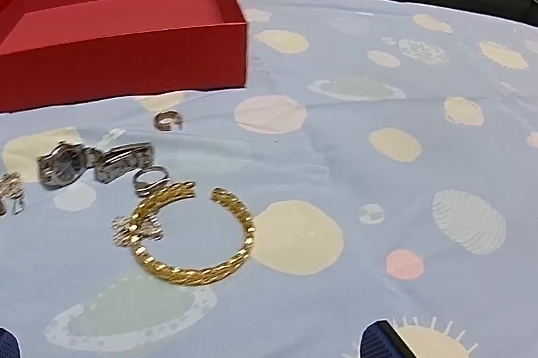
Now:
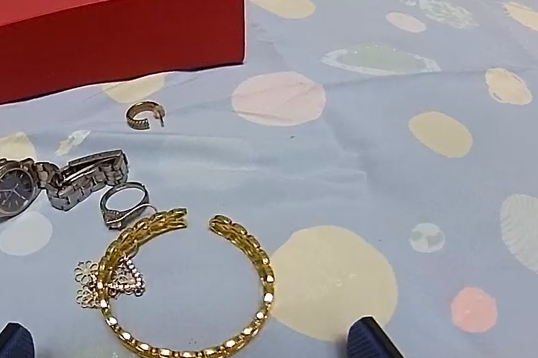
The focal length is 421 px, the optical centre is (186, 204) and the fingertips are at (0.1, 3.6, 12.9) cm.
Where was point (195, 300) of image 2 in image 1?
[197, 243]
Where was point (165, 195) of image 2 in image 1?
[181, 175]
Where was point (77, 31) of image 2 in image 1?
[121, 54]
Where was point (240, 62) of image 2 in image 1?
[242, 86]
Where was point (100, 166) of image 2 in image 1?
[134, 153]
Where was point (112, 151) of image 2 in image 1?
[143, 143]
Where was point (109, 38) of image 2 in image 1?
[145, 61]
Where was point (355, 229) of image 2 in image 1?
[317, 204]
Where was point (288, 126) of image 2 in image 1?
[275, 134]
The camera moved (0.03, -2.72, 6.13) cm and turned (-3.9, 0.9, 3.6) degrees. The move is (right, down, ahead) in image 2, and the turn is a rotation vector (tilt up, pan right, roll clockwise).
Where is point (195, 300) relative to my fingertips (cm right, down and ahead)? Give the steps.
In image 1: (197, 243)
Lens distortion: small
With the camera's turn undone = (197, 243) rotated by (3.9, -0.9, -3.6) degrees = (192, 214)
Shift in y = 214 - 300 = -86 px
Pixels from centre = 214 - 204 = 10 px
Depth = (focal length · move down - pixels from centre · move ahead) / shift = (421 · (-2.72) - 10 · 6.13) / (-86) = (-1145.12 - 61.3) / (-86) = -1206.42 / (-86) = 14.0 cm
Right of the camera = (x - centre x) · depth / focal length = (195 - 186) · 14.0 / 421 = 0.3 cm
Down from the camera = (y - centre y) · depth / focal length = (300 - 204) · 14.0 / 421 = 3.2 cm
Offset = (right, down, depth) - fingertips = (0.3, 3.2, 14.0) - (0.1, 3.6, 12.9) = (0.2, -0.4, 1.1) cm
Between the fingers? maybe
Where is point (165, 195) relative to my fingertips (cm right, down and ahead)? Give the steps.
In image 1: (181, 175)
Lens distortion: small
With the camera's turn undone = (181, 175) rotated by (3.9, -0.9, -3.6) degrees = (172, 147)
Shift in y = 147 - 195 = -48 px
Pixels from centre = 147 - 204 = -57 px
Depth = (focal length · move down - pixels from centre · move ahead) / shift = (421 · (-2.72) - (-57) · 6.13) / (-48) = (-1145.12 - (-349.41)) / (-48) = -795.71 / (-48) = 16.6 cm
Right of the camera = (x - centre x) · depth / focal length = (165 - 186) · 16.6 / 421 = -0.8 cm
Down from the camera = (y - centre y) · depth / focal length = (195 - 204) · 16.6 / 421 = -0.4 cm
Offset = (right, down, depth) - fingertips = (-0.8, -0.4, 16.6) - (0.1, 3.6, 12.9) = (-0.9, -4.0, 3.7) cm
Between the fingers? no
